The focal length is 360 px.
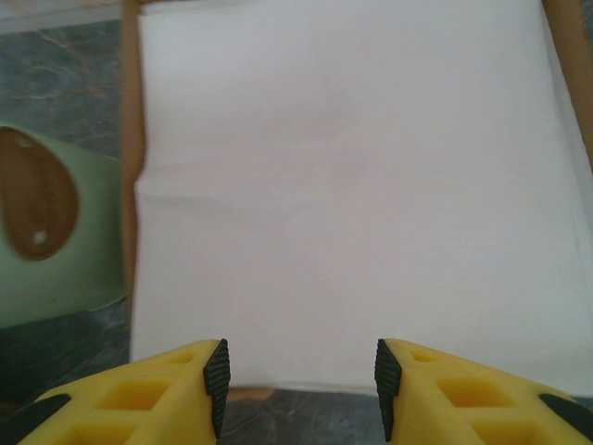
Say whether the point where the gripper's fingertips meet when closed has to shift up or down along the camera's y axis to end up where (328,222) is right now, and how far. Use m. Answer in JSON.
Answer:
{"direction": "up", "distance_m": 0.034}

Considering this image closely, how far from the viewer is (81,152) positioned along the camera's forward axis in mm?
200

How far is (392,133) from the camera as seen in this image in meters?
0.172

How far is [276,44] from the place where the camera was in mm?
190

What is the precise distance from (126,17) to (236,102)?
0.076 m

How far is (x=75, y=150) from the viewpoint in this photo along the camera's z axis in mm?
196

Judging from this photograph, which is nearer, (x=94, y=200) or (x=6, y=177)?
(x=6, y=177)

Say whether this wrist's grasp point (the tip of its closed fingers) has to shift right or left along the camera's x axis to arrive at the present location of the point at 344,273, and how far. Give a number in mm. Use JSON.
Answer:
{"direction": "right", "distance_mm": 20}

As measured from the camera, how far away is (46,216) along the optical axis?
0.154 m

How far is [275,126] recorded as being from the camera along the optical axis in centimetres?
18.5

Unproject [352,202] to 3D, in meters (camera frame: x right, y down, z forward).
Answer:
(0.025, -0.008, 0.171)

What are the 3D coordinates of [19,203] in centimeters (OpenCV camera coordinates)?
(-11.2, -0.6, 14.3)

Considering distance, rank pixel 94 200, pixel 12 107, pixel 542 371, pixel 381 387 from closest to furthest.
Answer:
pixel 381 387 → pixel 542 371 → pixel 94 200 → pixel 12 107

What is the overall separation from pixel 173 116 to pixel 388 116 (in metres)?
0.112

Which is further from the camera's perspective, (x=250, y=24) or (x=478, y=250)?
(x=250, y=24)

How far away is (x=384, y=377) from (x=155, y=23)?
208 millimetres

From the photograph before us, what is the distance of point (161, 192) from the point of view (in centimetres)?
18.4

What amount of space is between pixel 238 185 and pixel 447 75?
4.47 inches

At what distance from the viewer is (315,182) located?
177 mm

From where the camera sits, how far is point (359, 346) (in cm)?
16.2

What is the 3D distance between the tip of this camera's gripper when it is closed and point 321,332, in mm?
76

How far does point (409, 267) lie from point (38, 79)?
0.292 m

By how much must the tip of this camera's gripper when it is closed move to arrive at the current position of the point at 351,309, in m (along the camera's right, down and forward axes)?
(0.023, 0.006, 0.071)

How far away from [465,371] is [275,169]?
131mm

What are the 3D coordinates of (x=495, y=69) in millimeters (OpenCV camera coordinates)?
(89, -69, 165)

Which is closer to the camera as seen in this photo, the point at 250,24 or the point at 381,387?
the point at 381,387

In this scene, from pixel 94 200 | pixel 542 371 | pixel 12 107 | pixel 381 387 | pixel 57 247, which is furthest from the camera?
pixel 12 107
